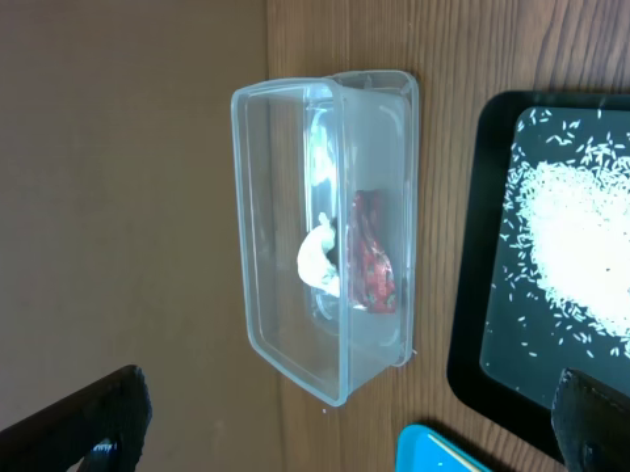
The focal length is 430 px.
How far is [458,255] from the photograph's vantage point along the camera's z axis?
1.319 feet

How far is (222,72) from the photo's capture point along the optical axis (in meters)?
0.574

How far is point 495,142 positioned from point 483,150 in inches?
0.44

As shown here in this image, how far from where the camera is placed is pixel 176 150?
55.8cm

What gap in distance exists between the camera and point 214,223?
610 millimetres

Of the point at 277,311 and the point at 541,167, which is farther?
the point at 277,311

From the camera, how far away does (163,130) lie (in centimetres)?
54.3

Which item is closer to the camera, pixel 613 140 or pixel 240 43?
pixel 613 140

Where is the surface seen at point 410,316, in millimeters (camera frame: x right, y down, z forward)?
(105, 89, 463)

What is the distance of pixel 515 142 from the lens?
0.334m

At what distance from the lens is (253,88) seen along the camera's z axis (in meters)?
0.445

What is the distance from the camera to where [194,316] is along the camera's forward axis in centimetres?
62.0

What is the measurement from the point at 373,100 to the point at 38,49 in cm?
34.8

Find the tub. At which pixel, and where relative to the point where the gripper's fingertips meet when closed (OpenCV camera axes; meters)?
[263, 197], offset (-0.069, -0.081, 0.429)

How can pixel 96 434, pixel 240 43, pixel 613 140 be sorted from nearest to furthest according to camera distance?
1. pixel 96 434
2. pixel 613 140
3. pixel 240 43

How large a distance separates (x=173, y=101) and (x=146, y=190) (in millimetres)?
116

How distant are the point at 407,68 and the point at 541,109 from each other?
145mm

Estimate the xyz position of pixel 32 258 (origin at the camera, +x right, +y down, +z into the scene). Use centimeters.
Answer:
(-30.6, 2.5, 48.5)

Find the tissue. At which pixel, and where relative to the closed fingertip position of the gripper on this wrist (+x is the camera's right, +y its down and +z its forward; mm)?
(316, 257), offset (-4, -8, 435)
